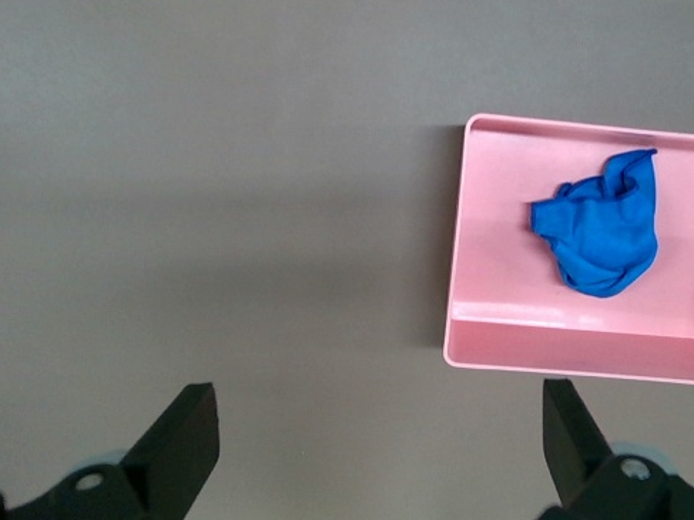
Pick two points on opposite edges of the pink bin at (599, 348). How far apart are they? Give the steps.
Actual size: about 25.5 cm
Edges: (613, 376), (637, 130)
Size in the image = sqrt((637 - 613)^2 + (376 - 130)^2) = 247 px
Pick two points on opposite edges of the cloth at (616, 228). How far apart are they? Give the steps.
Actual size: about 11.5 cm
Edges: (586, 179), (643, 272)
Size in the image = sqrt((643 - 586)^2 + (272 - 179)^2) = 109 px
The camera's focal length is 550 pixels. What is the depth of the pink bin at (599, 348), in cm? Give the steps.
Depth = focal length * actual size / size in the image = 550 * 25.5 / 247 = 56.8 cm
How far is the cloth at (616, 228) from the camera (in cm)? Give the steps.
Depth = focal length * actual size / size in the image = 550 * 11.5 / 109 = 58.0 cm
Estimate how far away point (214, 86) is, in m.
0.595
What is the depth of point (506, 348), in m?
0.572
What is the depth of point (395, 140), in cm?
60.4
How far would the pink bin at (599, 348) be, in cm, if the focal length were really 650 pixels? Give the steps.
Depth = focal length * actual size / size in the image = 650 * 25.5 / 247 = 67.1 cm
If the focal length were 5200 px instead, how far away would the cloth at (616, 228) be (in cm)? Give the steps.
Depth = focal length * actual size / size in the image = 5200 * 11.5 / 109 = 548.6 cm
